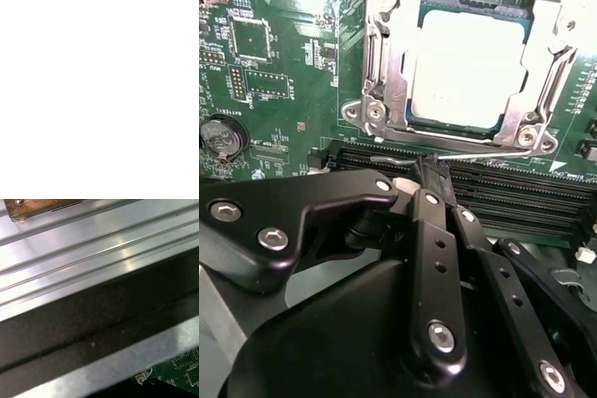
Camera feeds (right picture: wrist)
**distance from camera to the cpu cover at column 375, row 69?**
13.7 cm

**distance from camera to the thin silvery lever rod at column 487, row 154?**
15.7 cm

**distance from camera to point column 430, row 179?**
13.6 cm

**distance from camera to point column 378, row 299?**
7.4 cm

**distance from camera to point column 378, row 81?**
14.0 cm

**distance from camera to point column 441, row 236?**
9.6 cm

